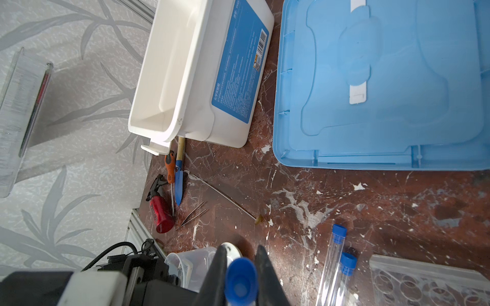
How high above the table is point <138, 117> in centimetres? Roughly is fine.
Its height is 16 centimeters.
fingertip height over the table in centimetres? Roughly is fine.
I'd estimate 19 centimeters.
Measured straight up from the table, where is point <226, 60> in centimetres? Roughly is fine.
It's 11 centimeters up.
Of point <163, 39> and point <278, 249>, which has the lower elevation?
Point <278, 249> is lower.
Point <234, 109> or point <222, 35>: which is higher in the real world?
It's point <222, 35>.
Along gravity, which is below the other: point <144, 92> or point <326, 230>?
It's point <326, 230>.
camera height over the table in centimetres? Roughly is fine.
It's 27 centimeters up.
